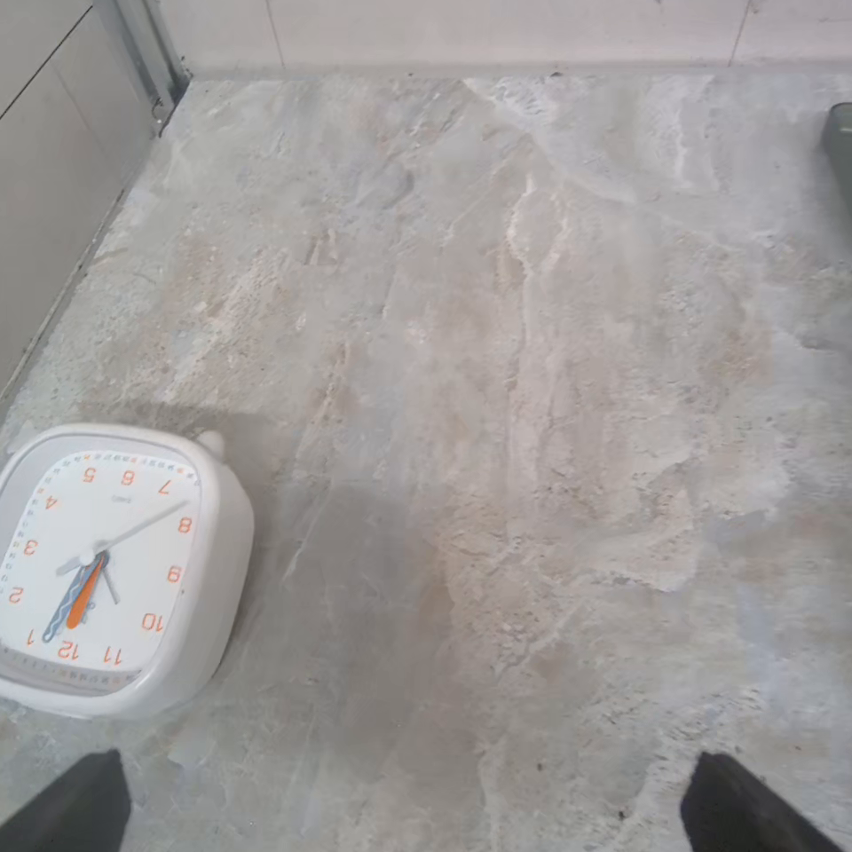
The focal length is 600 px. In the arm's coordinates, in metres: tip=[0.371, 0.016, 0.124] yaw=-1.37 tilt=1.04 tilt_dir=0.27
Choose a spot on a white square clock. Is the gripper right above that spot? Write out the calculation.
White square clock: pixel (103, 570)
Going straight down, the gripper lands at: (443, 816)
Offset right in the picture ≈ -0.114 m
Offset up in the picture ≈ 0.069 m
Picture right, in the arm's axes = (cos(yaw), sin(yaw)) = (cos(-1.37), sin(-1.37)) = (0.199, -0.980)
Picture up, in the arm's axes = (-sin(yaw), cos(yaw)) = (0.980, 0.199)
Move = offset right * picture right + offset up * picture up = -0.114 * (0.199, -0.980) + 0.069 * (0.980, 0.199) = (0.045, 0.125) m
Goal = tip + move = (0.371, 0.016) + (0.045, 0.125) = (0.416, 0.141) m
Distance to move = sqrt(0.045^2 + 0.125^2) = 0.133 m
Lined up (within 0.02 m)? 0.133 >= 0.02, so no
